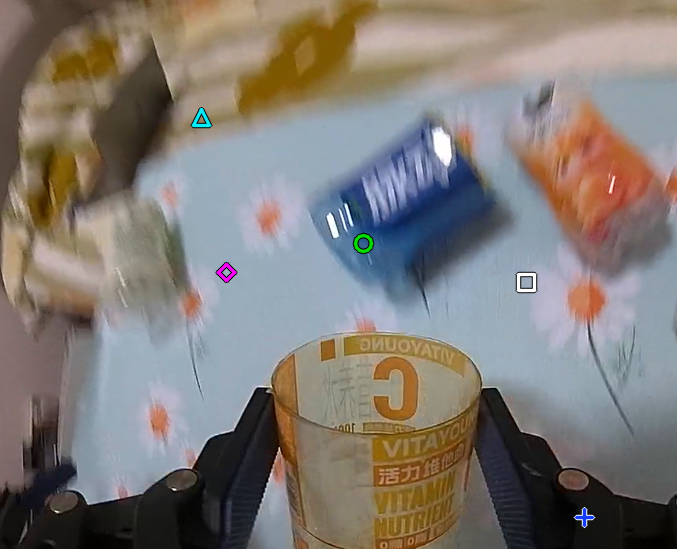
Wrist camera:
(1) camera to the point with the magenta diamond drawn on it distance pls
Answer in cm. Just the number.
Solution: 32.2
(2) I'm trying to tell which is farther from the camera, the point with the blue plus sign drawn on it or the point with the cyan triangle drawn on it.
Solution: point with the cyan triangle drawn on it
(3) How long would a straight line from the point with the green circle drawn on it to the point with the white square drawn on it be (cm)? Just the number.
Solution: 9.3
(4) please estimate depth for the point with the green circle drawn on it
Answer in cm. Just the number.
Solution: 20.6
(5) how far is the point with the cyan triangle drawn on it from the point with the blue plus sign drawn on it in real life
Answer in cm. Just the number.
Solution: 83.7
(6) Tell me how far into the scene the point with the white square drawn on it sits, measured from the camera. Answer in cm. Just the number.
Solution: 21.4
